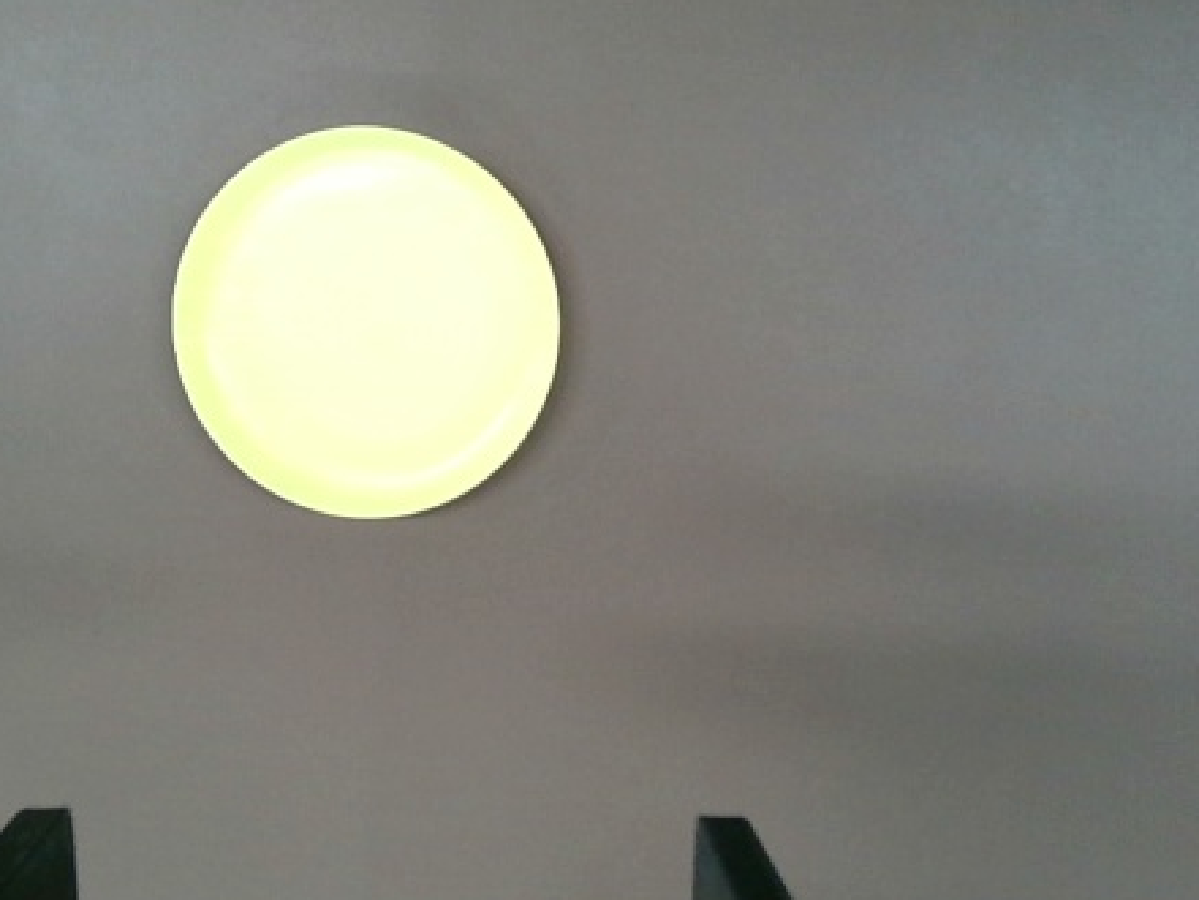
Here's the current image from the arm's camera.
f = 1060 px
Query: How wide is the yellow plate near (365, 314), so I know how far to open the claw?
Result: 185 mm.
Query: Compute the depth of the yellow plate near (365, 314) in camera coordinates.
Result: 512 mm.
